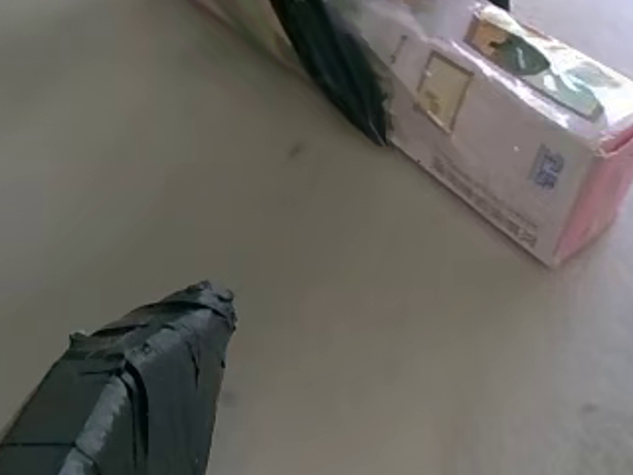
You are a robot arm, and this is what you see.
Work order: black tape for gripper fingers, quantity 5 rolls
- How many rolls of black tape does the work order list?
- The work order lists 5 rolls of black tape.
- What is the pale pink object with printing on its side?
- A cardboard box
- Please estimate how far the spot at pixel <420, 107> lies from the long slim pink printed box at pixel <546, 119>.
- The distance is about 5.3 cm.
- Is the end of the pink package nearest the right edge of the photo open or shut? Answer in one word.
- Shut
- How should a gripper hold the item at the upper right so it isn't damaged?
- Grip its sides gently, without crushing
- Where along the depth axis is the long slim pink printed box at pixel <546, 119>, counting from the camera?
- I'd estimate 23.3 cm.
